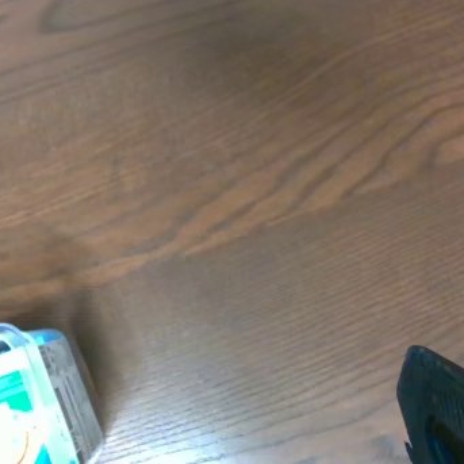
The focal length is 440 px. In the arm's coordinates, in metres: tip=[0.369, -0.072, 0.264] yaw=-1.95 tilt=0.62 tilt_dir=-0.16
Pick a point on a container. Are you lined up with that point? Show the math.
Container: pixel (27, 422)
Going straight down, the gripper lands at: (232, 319)
Offset right in the image ~ -0.151 m
Offset up in the image ~ -0.076 m
Image right, in the arm's axes = (cos(yaw), sin(yaw)) = (cos(-1.95), sin(-1.95)) = (-0.370, -0.929)
Image up, in the arm's axes = (-sin(yaw), cos(yaw)) = (0.929, -0.370)
Move = offset right * image right + offset up * image up = -0.151 * (-0.370, -0.929) + (-0.076) * (0.929, -0.370) = (-0.015, 0.168) m
New position = tip + move = (0.369, -0.072) + (-0.015, 0.168) = (0.354, 0.096) m
Distance to move = sqrt((-0.015)**2 + 0.168**2) = 0.169 m
Lined up (within 0.02 m)? 0.169 >= 0.02, so no
